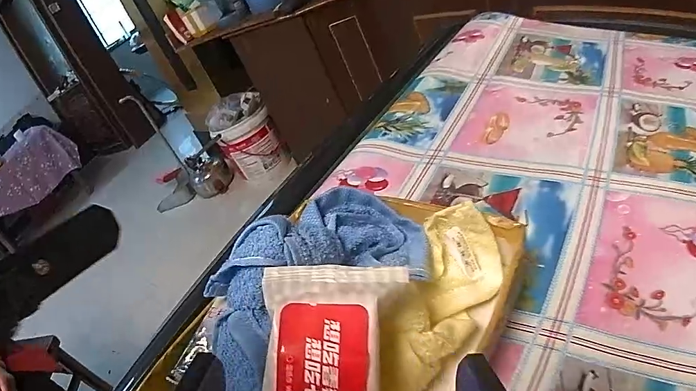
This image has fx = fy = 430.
What's the white bucket's width? ~25.2 cm
Let me know the depth of the red label at [323, 340]. ~18.0 cm
whats closer to the camera the white bucket or the blue towel the blue towel
Compute the norm of the vector from the white bucket at [250, 142] to the red label at [323, 340]. ~181.6 cm
